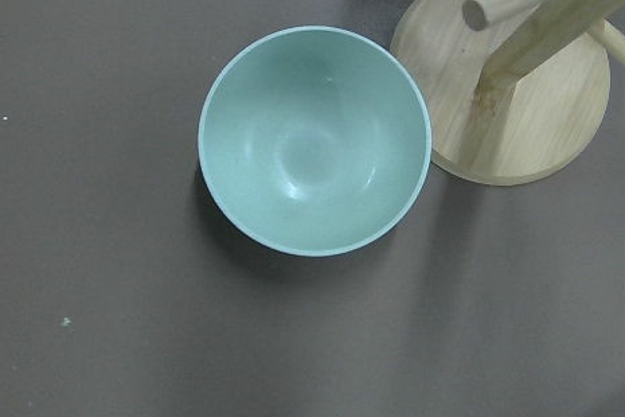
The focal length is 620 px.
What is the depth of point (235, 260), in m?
0.402
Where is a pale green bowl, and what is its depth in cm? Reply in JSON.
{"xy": [316, 136], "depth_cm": 40.8}
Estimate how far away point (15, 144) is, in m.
0.410
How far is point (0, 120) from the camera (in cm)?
41.2
